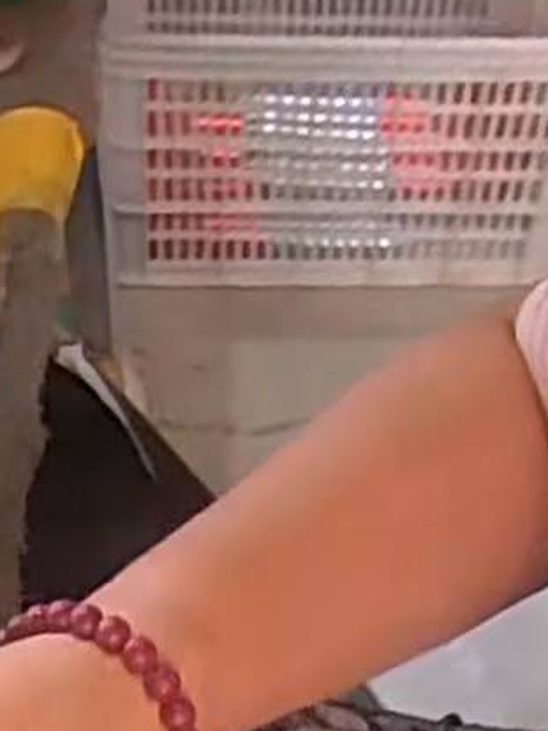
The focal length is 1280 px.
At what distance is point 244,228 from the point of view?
4.525ft

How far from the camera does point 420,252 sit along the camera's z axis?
140.7 cm

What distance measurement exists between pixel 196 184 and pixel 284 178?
9.7 cm

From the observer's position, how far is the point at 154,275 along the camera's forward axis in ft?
4.55

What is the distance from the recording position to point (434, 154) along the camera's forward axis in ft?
4.38

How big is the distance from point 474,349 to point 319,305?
0.99 m

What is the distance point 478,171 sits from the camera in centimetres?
134.9

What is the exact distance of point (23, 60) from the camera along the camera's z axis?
58.8 cm

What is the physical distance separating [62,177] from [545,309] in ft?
0.76

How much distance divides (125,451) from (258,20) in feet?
2.59

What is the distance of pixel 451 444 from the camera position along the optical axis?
14.67 inches

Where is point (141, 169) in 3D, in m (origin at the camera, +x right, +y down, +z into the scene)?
(-0.134, -0.196, 1.311)

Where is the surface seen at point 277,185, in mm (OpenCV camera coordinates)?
(3, -187, 1371)

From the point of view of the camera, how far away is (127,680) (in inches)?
10.89

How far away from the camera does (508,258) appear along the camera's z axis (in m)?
1.43

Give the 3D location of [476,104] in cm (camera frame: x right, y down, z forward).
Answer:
(19.9, -25.5, 129.6)
